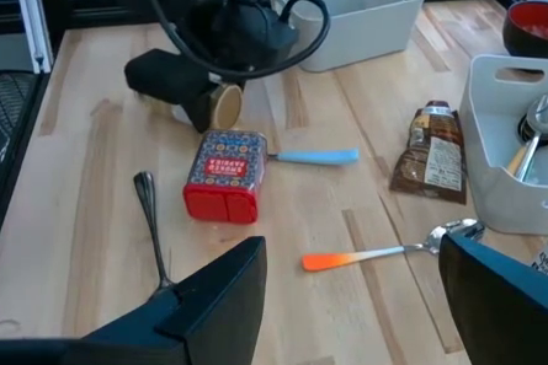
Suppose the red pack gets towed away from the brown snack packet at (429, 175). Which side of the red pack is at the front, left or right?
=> left
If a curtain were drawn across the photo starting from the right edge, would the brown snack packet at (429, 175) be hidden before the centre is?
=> yes
